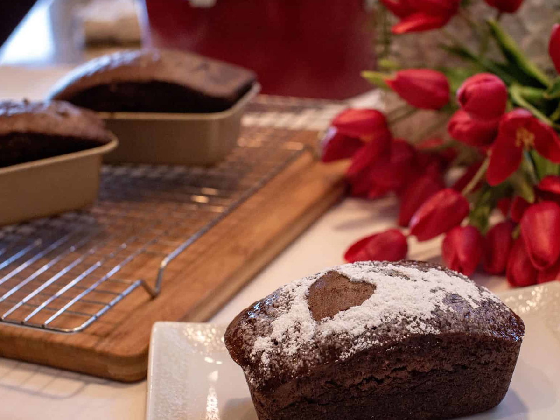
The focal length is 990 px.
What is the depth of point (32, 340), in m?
0.579
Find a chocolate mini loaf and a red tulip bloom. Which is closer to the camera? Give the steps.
Chocolate mini loaf: at (154, 82), depth ≈ 72.2 cm
Red tulip bloom: at (520, 140), depth ≈ 60.8 cm
Comparison: 60.8 < 72.2
Closer to the camera: red tulip bloom
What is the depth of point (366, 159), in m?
0.734
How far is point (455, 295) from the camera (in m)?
0.521
